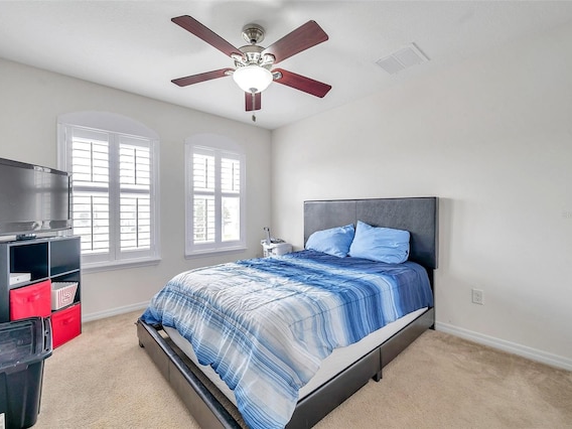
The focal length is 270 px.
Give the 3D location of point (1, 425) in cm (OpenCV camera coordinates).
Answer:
(-145, 107, 131)

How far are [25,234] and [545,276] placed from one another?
14.4 ft

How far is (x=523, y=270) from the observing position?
2392 mm

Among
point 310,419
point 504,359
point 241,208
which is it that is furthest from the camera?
point 241,208

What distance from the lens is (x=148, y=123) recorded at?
337 cm

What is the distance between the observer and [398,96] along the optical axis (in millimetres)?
3156

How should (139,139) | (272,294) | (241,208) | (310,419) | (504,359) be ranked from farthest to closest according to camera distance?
(241,208)
(139,139)
(504,359)
(272,294)
(310,419)

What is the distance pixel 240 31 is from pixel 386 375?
2916 mm

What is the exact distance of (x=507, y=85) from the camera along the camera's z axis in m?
2.47

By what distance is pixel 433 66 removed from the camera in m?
2.76

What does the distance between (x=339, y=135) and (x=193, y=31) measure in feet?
8.33

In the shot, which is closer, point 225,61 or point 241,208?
point 225,61

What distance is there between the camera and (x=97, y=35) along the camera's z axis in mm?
2167

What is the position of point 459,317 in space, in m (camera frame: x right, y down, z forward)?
(1.72, 1.03, 2.74)

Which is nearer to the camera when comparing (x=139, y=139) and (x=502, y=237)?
(x=502, y=237)

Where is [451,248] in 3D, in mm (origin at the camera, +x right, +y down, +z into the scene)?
(1678, 343, 2796)

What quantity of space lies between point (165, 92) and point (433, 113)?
10.1 ft

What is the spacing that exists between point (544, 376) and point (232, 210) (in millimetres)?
3808

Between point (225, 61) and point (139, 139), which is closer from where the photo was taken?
point (225, 61)

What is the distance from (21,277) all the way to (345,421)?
2.68 m

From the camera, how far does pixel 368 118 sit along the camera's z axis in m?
3.45

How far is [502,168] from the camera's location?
2.50 meters

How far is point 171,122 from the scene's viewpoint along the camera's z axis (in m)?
3.58
